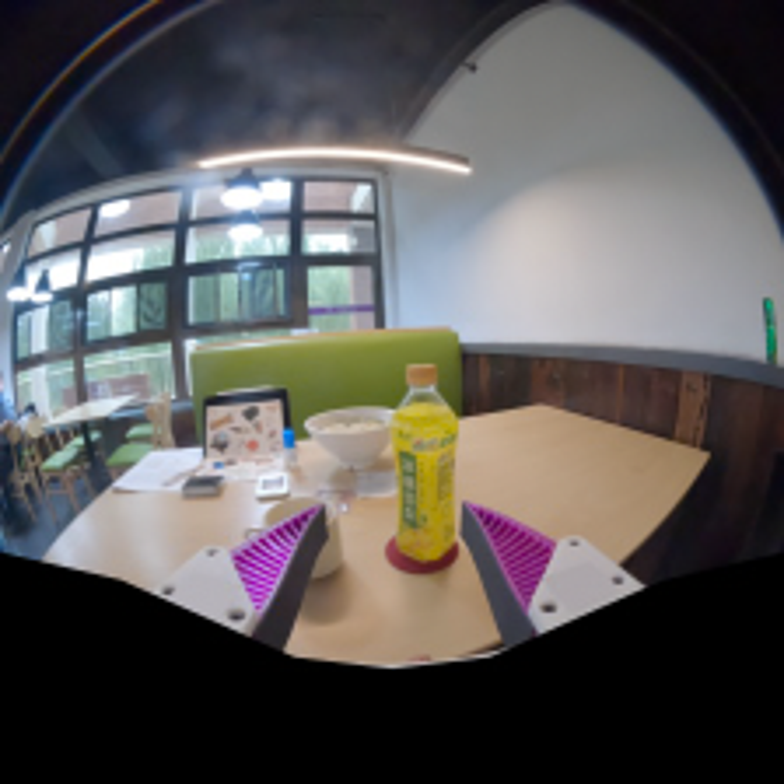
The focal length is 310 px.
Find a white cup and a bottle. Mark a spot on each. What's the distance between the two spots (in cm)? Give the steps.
White cup: pixel (330, 558), depth ≈ 29.3 cm
Bottle: pixel (421, 425), depth ≈ 28.1 cm
Offset in the image plane ≈ 17.8 cm
Depth offset = 29.3 − 28.1 = 1.2 cm
Straight-line distance = √(offset in the image plane² + depth offset²) = √(17.8² + 1.2²) = 17.8 cm
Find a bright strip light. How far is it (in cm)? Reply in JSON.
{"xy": [456, 166], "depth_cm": 113.3}
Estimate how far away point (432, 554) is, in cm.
31.1
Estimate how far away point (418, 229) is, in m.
2.476
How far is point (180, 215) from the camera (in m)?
2.265
